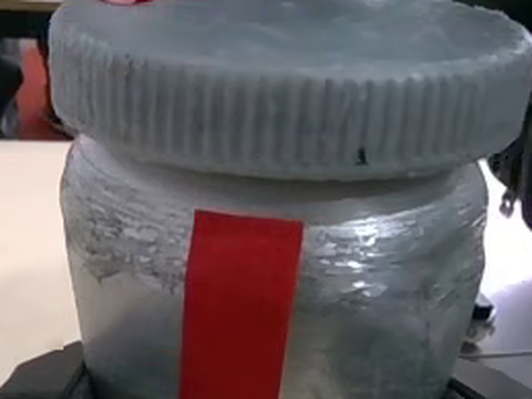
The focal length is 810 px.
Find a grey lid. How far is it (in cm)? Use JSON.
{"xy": [228, 76], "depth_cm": 6.2}
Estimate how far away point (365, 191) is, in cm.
6.8
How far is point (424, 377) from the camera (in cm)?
7.7
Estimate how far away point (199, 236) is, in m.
0.068
